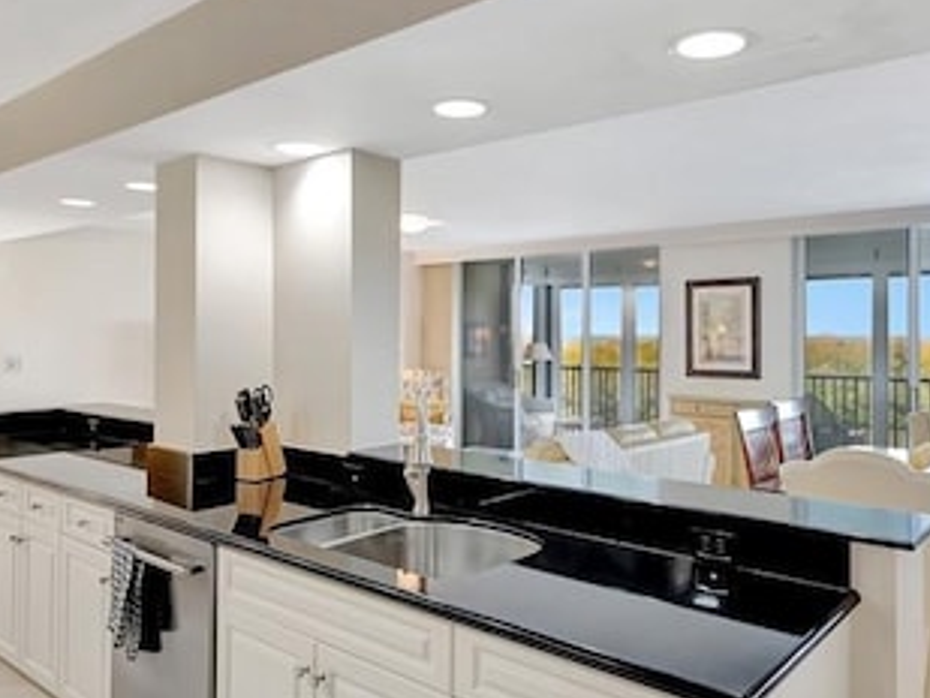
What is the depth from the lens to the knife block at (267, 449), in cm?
284.8
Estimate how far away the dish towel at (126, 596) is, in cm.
235.9
